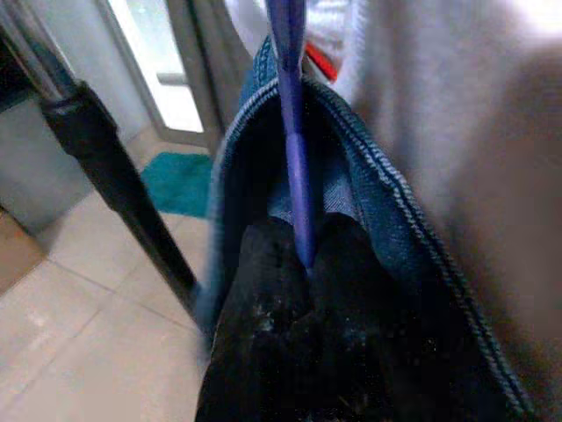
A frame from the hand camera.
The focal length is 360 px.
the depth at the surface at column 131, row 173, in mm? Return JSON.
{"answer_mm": 224}

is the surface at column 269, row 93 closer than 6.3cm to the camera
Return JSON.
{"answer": false}

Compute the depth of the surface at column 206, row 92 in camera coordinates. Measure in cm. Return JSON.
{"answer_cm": 101.3}

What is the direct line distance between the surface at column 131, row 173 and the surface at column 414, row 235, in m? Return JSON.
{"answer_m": 0.194}

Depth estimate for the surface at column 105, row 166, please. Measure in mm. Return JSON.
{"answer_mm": 208}

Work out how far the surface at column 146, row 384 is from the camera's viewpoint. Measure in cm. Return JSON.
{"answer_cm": 81.6}

